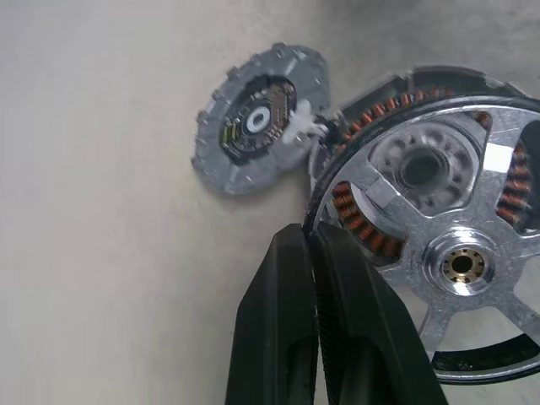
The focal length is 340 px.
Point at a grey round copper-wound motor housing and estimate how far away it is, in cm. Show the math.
Position in the image: (242, 153)
Opposite edges: (215, 188), (311, 50)
Size in pixels = √((311 − 215)² + (188 − 50)²) = 168 px
True size ≈ 8.6 cm
Depth = focal length × true size ÷ size in pixels = 340 × 8.6 ÷ 168 = 17.4 cm
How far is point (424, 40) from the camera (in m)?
0.166
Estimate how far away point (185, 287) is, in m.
0.189
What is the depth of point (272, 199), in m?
0.180
